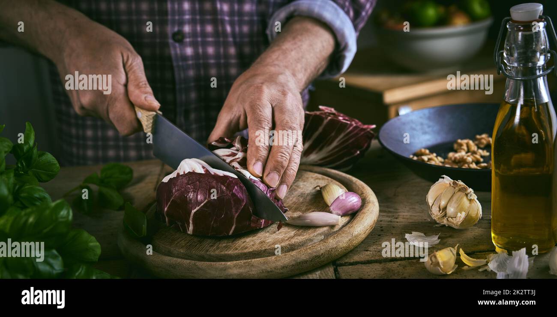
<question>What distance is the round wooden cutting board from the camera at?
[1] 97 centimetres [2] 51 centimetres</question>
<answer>1</answer>
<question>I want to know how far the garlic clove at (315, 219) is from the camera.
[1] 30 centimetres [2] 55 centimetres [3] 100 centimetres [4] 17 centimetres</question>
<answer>3</answer>
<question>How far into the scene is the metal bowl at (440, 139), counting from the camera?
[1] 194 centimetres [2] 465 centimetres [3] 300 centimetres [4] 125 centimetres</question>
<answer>4</answer>
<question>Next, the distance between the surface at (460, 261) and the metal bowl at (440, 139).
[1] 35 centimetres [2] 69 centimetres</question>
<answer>1</answer>
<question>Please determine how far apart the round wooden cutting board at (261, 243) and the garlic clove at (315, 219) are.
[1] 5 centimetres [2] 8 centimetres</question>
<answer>2</answer>
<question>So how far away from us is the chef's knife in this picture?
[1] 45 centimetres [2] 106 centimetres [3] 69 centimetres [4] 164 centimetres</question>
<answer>2</answer>
